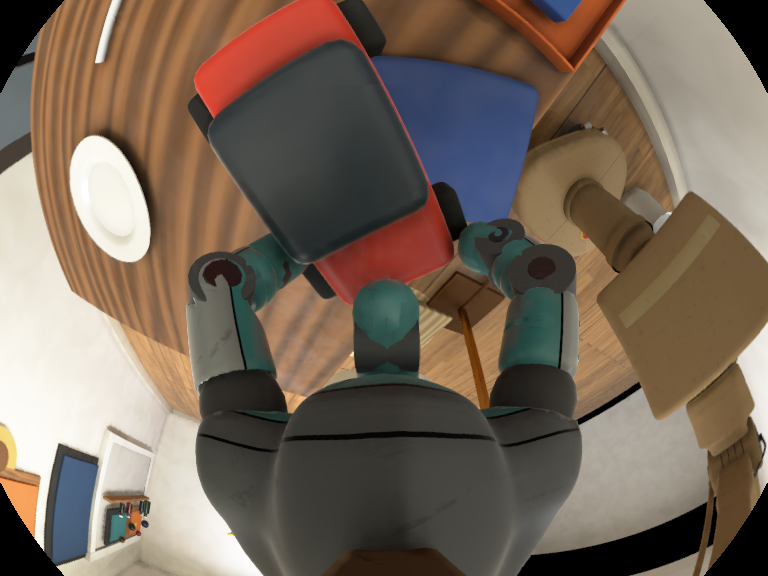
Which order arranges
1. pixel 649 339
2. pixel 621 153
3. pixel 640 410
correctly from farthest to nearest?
pixel 640 410 > pixel 621 153 > pixel 649 339

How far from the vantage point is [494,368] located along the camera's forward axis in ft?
6.156

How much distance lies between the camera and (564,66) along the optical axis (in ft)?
0.343

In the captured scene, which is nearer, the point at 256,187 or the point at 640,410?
the point at 256,187

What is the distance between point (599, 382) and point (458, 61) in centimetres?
401.6

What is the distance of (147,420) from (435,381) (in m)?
4.248

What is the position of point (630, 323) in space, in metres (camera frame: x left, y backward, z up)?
(-0.438, -0.309, -0.063)

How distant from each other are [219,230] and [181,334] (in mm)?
259

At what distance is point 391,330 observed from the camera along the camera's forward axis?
0.079 m

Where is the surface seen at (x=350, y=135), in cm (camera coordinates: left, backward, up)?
(0.9, -5.8, 3.9)

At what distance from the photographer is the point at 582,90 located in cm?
56.7

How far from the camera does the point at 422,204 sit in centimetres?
7.5

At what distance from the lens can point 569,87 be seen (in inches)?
22.59

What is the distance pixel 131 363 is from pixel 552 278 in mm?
3612

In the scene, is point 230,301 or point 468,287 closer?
point 230,301

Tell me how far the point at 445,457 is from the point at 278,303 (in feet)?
0.961

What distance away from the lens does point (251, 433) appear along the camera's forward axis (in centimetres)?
4.3

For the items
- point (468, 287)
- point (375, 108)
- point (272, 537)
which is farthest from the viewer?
point (468, 287)

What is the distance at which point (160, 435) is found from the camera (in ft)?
9.461

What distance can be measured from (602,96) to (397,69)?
3.774 ft

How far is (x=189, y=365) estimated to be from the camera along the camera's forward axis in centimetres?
194.4

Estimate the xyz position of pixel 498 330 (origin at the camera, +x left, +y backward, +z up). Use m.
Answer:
(-0.727, -1.523, -0.270)

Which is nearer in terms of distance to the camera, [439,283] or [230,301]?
[230,301]
